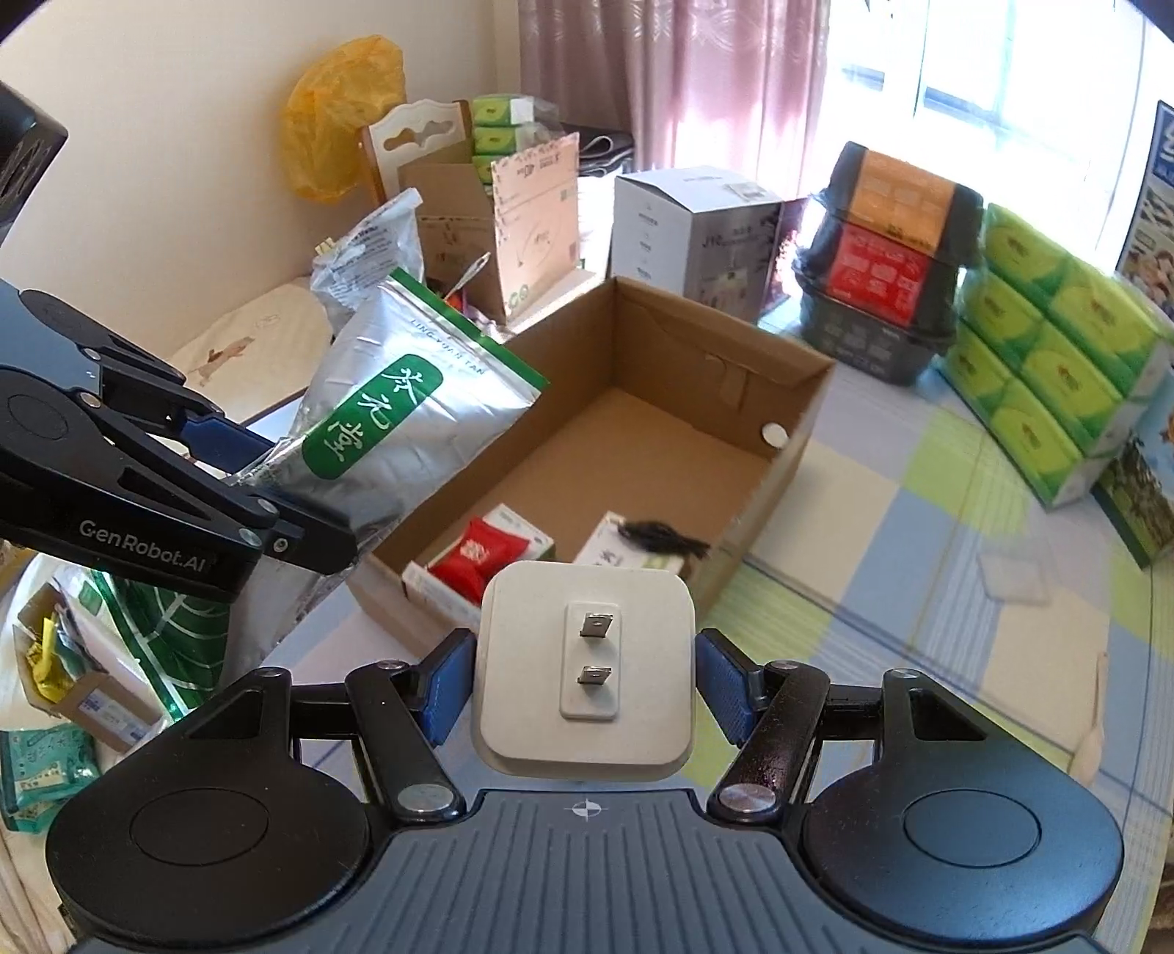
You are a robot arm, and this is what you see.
The horizontal direction the small red packet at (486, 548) must move in the image to reach the cardboard box at (695, 233) is right.
The depth of the small red packet relative to the white plug adapter, from the camera's perspective: farther.
the depth move for the cardboard box at (695, 233) to reach the white plug adapter, relative to the camera, is closer
the on-screen vertical direction for getting the cardboard box at (695, 233) to the small red packet is down
The vertical direction in the picture that takes the cardboard box at (695, 233) to the white plug adapter is down.
